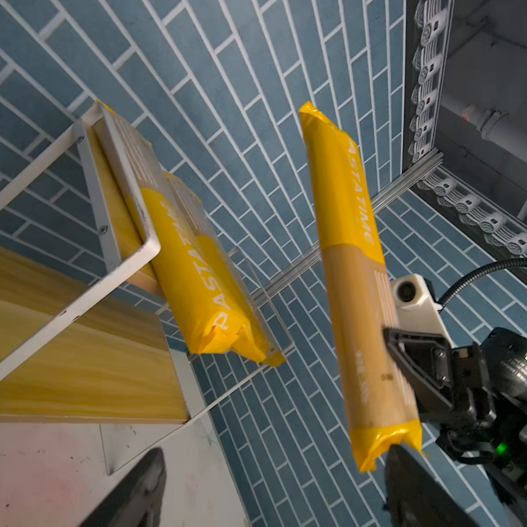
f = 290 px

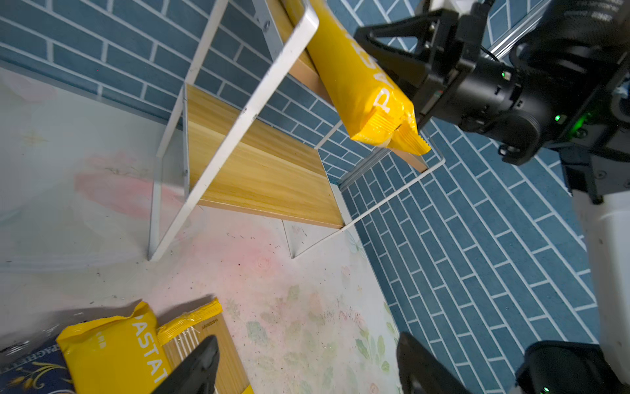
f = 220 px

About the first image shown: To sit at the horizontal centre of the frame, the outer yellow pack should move left.
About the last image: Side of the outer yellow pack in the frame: left.
